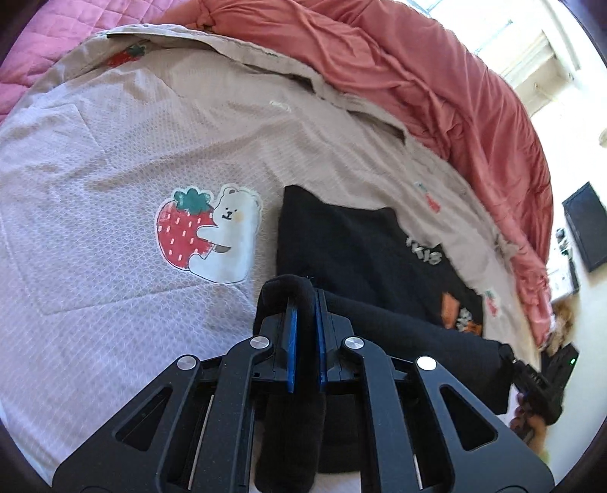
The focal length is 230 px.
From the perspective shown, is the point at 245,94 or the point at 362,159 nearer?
the point at 245,94

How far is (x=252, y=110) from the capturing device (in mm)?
255

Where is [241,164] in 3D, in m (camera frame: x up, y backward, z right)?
(0.075, -0.213, -0.060)

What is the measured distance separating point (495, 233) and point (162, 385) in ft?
2.80

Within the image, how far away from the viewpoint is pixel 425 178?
452mm

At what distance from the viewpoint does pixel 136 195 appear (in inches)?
5.90

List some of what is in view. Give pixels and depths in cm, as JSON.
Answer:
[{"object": "beige strawberry blanket", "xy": [114, 159], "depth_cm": 14.4}]

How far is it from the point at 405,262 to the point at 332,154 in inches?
6.54

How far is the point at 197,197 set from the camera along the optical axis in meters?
0.18

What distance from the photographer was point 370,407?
0.05m

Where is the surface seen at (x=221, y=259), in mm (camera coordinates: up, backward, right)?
(-13, -167, -61)

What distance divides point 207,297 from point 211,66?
0.31 metres

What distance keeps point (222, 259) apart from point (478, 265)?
1.759 ft

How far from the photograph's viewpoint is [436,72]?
383 mm

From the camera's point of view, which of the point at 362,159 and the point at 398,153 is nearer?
the point at 362,159

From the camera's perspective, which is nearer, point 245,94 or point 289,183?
point 289,183

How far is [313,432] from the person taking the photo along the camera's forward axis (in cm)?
9.1

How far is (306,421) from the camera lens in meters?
0.09
